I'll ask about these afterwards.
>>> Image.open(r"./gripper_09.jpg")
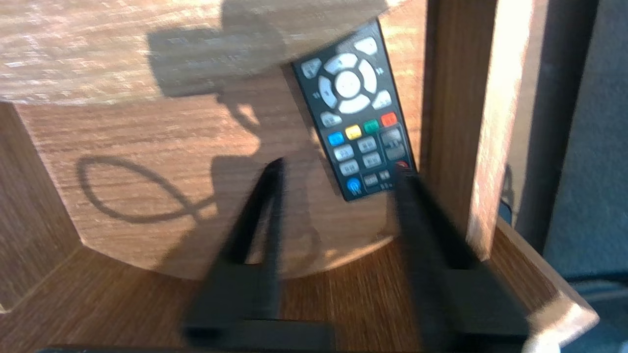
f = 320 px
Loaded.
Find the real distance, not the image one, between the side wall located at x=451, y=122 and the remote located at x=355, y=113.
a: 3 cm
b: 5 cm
b
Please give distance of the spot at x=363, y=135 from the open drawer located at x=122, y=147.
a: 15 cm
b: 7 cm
a
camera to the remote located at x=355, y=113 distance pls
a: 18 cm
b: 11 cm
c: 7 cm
a
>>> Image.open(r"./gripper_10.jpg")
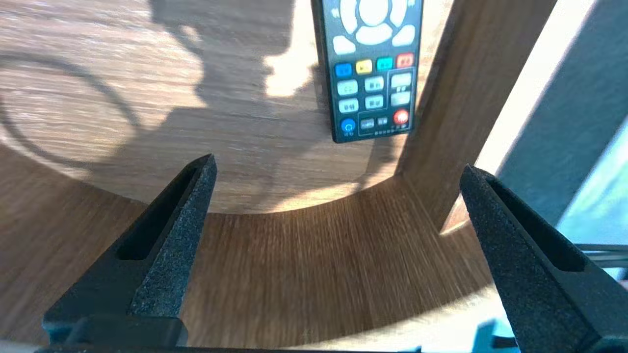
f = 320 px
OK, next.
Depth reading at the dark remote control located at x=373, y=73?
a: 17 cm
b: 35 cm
a
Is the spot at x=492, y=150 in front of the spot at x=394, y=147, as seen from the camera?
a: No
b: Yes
b
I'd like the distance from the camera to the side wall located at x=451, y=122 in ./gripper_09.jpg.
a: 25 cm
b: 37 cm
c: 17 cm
c
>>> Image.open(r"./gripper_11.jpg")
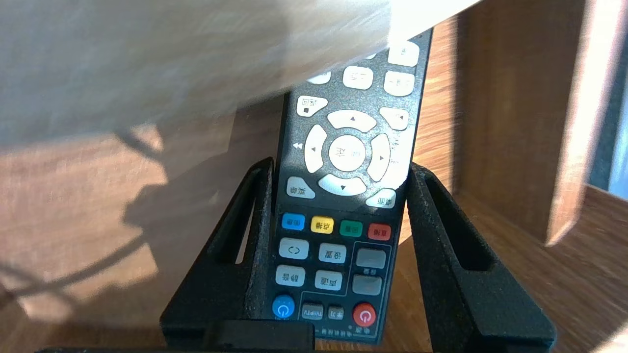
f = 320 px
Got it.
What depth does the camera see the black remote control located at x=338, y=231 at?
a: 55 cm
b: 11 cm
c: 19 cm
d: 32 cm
b
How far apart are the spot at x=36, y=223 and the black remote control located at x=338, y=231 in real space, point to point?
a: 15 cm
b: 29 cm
a
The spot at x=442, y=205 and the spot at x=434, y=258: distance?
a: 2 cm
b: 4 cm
a
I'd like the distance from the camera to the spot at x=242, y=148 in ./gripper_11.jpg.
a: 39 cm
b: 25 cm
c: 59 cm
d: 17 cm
d
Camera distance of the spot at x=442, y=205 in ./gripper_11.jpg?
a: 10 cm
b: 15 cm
a
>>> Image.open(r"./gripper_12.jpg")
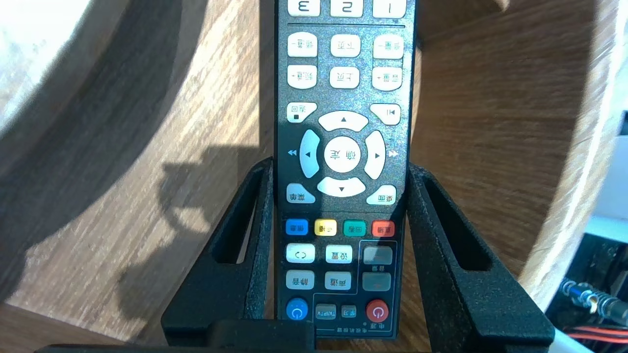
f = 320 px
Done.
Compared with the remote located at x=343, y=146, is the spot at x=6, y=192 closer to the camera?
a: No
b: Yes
a
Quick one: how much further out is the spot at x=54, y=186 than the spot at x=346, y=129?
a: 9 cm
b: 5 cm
b
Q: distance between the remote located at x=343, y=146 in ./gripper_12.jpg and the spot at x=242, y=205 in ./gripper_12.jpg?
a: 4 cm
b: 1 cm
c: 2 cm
a
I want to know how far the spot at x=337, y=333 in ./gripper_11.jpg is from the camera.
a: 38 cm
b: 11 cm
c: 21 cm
b
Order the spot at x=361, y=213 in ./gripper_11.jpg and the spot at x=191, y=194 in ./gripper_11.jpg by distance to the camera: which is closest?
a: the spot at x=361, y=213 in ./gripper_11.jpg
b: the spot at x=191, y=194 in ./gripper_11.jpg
a
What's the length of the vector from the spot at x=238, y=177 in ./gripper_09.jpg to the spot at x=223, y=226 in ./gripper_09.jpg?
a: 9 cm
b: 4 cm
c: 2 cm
b
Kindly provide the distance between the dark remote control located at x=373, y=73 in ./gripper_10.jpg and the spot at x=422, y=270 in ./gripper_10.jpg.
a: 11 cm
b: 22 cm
a
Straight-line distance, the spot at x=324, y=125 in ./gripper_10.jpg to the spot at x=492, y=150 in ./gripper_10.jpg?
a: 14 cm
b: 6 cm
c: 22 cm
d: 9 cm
d
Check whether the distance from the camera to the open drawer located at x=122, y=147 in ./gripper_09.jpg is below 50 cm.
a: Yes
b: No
a
